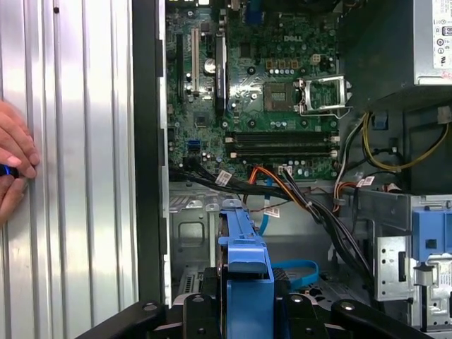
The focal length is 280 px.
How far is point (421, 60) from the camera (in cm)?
26.4
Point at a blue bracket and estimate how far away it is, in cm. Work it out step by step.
Location: (250, 291)
Opposite edges: (228, 271), (270, 267)
Apparent span = √((270 − 228)² + (271 − 267)²) = 42 px
Physical span ≈ 2.0 cm
Depth = focal length × physical span / apparent span = 280 × 2.0 / 42 = 13.3 cm
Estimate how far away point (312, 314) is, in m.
0.103
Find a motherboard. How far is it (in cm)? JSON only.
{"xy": [253, 97], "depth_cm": 39.6}
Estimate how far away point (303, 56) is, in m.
0.399
